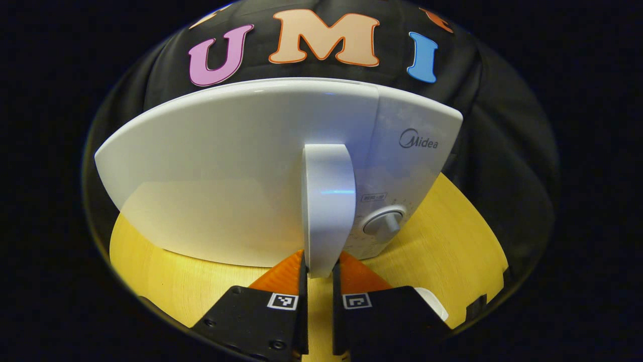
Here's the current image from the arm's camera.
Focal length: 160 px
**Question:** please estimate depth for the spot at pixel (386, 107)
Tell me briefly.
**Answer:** Somewhere near 2.9 inches.

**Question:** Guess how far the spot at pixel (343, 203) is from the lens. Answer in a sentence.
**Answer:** Its depth is about 2.7 inches.

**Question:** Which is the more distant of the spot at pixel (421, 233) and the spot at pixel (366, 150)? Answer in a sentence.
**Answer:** The spot at pixel (421, 233) is further.

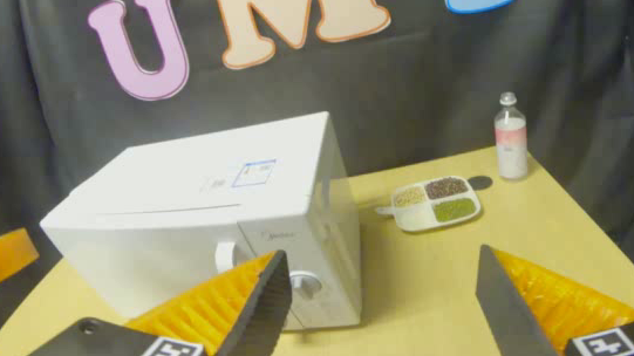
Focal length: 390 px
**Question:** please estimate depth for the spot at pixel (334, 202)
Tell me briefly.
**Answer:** Somewhere near 21.5 inches.

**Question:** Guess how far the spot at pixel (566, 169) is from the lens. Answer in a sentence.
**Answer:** Its depth is about 34.4 inches.

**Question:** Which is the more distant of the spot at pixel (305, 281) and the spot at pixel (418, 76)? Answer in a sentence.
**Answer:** The spot at pixel (418, 76) is further.

